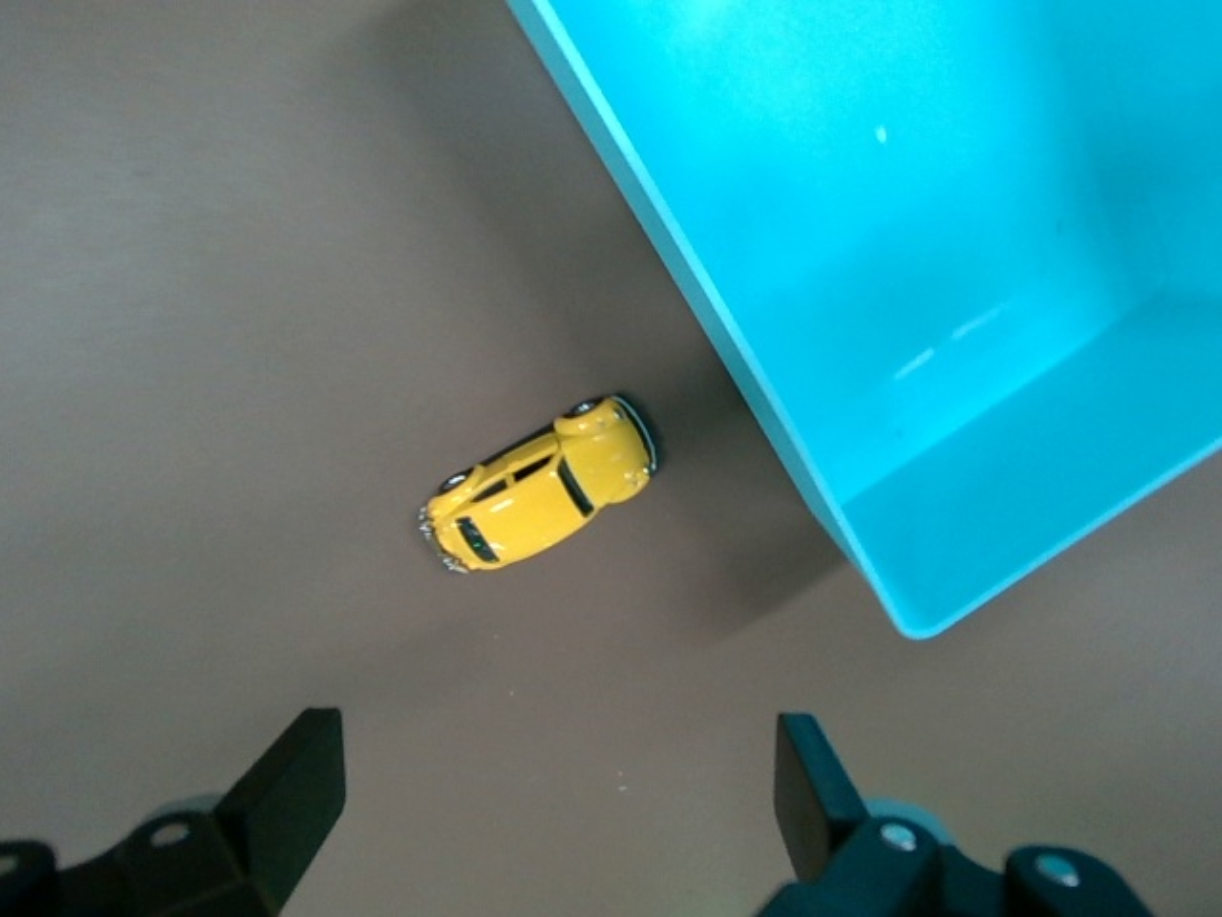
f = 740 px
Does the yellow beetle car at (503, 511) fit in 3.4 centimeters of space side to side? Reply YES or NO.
NO.
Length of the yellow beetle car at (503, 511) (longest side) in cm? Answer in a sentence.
Along its longest axis, the yellow beetle car at (503, 511) measures 11.3 centimeters.
